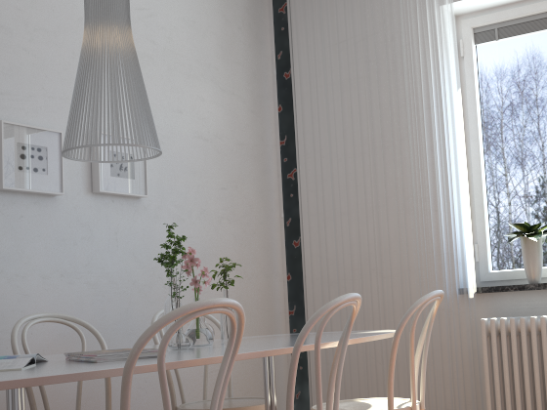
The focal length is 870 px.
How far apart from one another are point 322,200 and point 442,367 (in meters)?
1.14

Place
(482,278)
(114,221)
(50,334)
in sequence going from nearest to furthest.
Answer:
1. (50,334)
2. (114,221)
3. (482,278)

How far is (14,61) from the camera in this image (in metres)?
3.62

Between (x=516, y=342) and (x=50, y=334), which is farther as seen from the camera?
(x=516, y=342)

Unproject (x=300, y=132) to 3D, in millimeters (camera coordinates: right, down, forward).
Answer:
(156, -416, 4976)

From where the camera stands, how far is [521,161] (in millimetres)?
4557

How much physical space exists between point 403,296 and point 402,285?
0.19ft

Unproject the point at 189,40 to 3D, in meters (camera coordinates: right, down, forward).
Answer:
(-0.43, -0.86, 4.59)

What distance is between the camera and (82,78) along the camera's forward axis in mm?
2573

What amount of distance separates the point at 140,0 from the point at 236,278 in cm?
152

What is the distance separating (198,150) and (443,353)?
64.7 inches

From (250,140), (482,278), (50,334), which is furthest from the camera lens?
(250,140)

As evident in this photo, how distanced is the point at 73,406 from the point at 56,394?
11 centimetres

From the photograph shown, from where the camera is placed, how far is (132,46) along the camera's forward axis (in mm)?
2636

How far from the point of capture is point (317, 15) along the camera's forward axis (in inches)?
195

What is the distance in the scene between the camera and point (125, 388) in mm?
1909

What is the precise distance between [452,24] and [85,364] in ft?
9.77

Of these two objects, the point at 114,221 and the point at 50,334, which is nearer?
the point at 50,334

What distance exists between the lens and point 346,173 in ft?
15.6

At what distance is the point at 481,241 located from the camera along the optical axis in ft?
15.1

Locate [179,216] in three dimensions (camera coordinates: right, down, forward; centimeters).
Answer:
(-47, 6, 436)

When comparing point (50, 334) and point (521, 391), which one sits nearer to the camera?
point (50, 334)

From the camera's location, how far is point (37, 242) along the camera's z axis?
3.61m
